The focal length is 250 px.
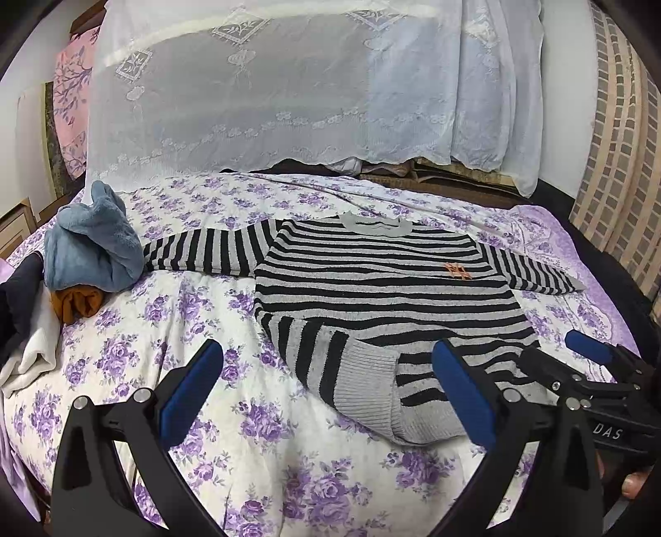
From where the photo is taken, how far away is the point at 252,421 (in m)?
0.208

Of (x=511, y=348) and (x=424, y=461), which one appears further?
(x=511, y=348)

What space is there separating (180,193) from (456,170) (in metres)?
0.928

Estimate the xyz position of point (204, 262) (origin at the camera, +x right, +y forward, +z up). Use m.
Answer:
(-0.202, 0.387, 0.015)

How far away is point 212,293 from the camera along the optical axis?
13.78 inches

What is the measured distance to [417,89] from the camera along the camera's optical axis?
0.618 meters

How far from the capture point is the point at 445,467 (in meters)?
0.165

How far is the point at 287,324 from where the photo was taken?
264mm

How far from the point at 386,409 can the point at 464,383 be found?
0.136 meters

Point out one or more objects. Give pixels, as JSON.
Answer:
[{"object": "sheer white embroidered lace cover", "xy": [289, 94]}]

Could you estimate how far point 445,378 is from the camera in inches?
3.80

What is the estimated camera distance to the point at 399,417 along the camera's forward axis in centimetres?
18.5

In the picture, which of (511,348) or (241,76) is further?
(241,76)

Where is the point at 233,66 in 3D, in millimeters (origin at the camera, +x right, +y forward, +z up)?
(-316, 612, 697)

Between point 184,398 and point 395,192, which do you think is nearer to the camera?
point 184,398

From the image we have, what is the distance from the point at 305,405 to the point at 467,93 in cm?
94.7

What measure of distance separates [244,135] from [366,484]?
3.138 ft

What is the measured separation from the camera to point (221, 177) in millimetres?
740
